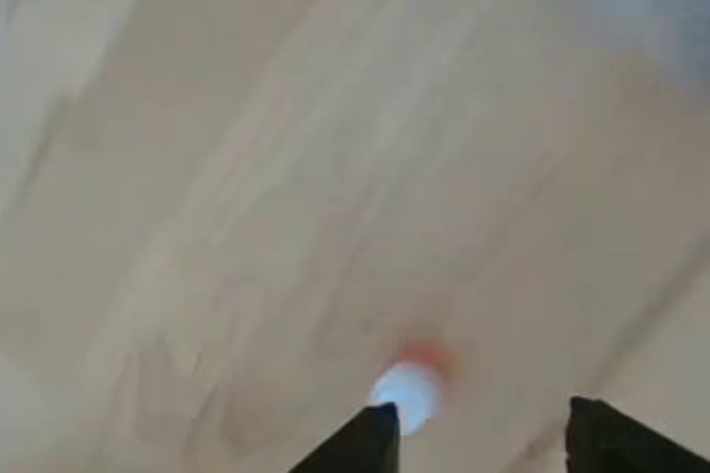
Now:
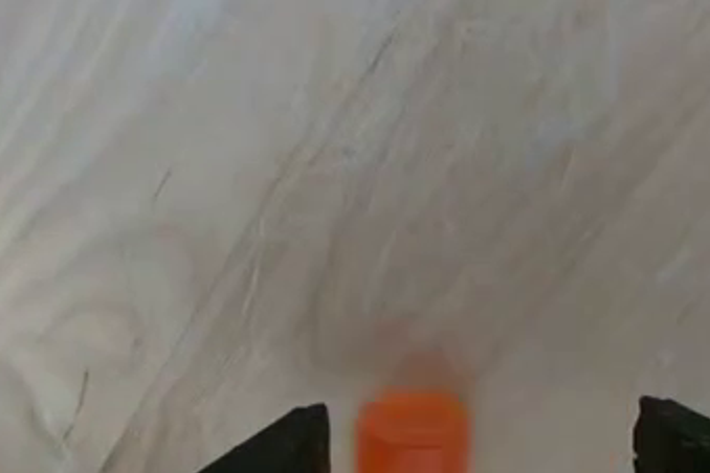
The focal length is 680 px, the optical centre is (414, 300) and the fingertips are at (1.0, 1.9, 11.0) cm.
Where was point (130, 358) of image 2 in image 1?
[227, 342]
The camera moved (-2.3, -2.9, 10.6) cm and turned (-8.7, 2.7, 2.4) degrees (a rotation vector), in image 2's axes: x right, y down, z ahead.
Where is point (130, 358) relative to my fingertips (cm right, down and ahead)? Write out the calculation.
Match in image 1: (227, 342)
Lens distortion: small
Corrected for the turn = (227, 342) rotated by (8.7, -2.7, -2.4) degrees = (192, 247)
Parallax in y = 247 - 358 = -111 px
Pixels from centre = 247 - 300 = -53 px
Depth = (focal length × move down - pixels from centre × move ahead) / parallax = (680 × (-2.9) - (-53) × 10.6) / (-111) = (-1972 - (-561.8)) / (-111) = -1410.2 / (-111) = 12.7 cm
Right of the camera = (x - centre x) × depth / focal length = (130 - 414) × 12.7 / 680 = -5.3 cm
Down from the camera = (y - centre y) × depth / focal length = (358 - 300) × 12.7 / 680 = 1.1 cm
From the fingertips = (right, down, depth) - fingertips = (-5.3, 1.1, 12.7) - (1.0, 1.9, 11.0) = (-6.3, -0.8, 1.7) cm
If I closed now, would that point be between the fingertips? no
